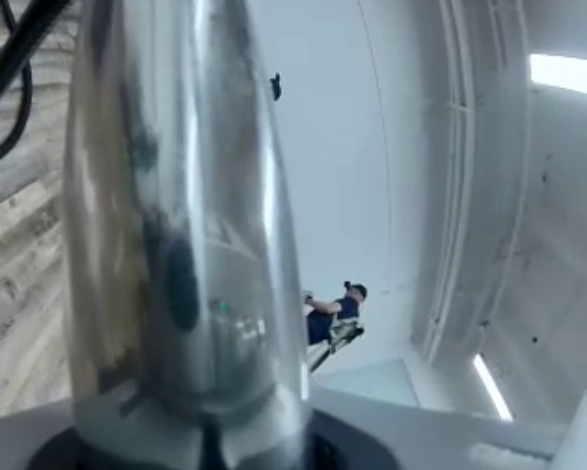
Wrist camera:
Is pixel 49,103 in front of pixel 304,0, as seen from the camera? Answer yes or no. yes
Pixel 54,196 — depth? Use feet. 2.8 feet
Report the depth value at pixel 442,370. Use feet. 14.6 feet
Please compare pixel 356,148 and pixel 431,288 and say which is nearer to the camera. pixel 356,148
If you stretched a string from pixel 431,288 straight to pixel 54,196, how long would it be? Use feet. 15.7 feet
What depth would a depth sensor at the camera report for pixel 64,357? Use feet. 2.4 feet
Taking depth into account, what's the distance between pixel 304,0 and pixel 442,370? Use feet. 17.4 feet
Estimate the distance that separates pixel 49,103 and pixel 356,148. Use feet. 9.2 feet
